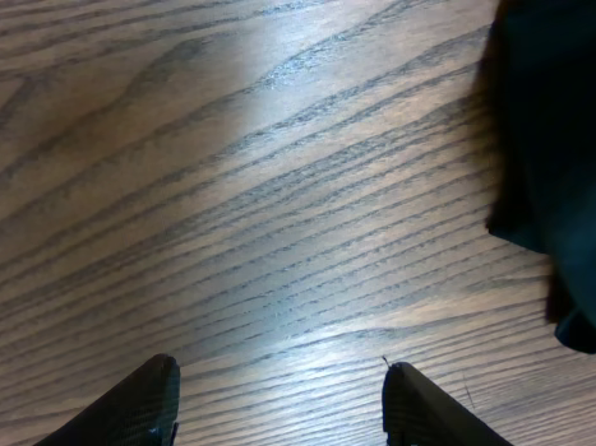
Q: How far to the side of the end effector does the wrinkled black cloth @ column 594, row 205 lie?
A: Right by 10.7 cm
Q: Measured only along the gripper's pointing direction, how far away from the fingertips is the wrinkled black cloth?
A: About 6.0 cm
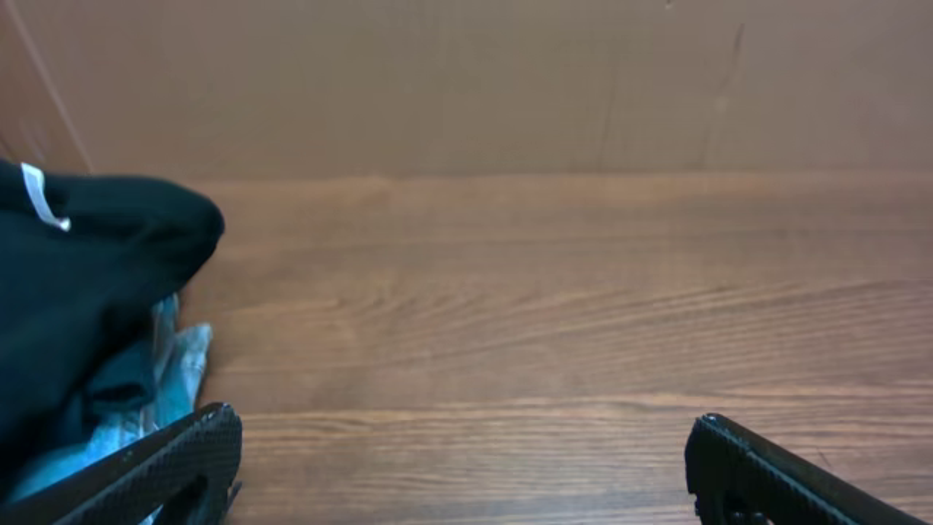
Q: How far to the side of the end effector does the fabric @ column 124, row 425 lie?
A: Left by 17.8 cm
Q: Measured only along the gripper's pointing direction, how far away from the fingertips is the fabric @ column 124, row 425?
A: About 11.1 cm
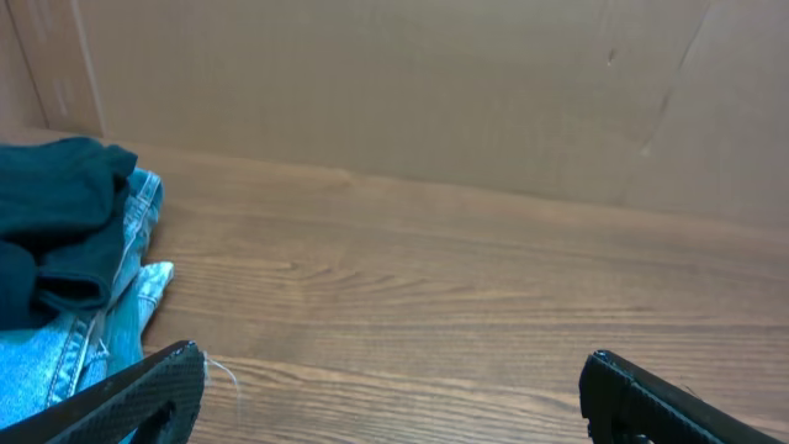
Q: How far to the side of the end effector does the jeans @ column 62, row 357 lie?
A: Left by 16.8 cm
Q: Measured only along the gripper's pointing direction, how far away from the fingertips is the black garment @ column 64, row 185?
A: About 19.2 cm
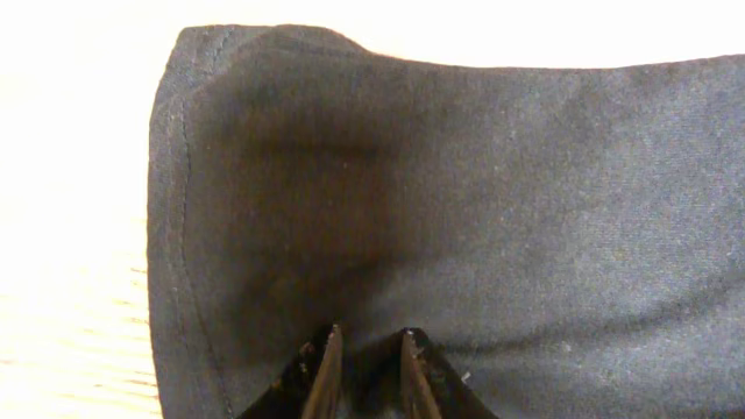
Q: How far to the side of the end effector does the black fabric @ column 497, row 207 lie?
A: Right by 3.5 cm
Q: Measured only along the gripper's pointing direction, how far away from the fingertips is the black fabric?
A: About 2.4 cm
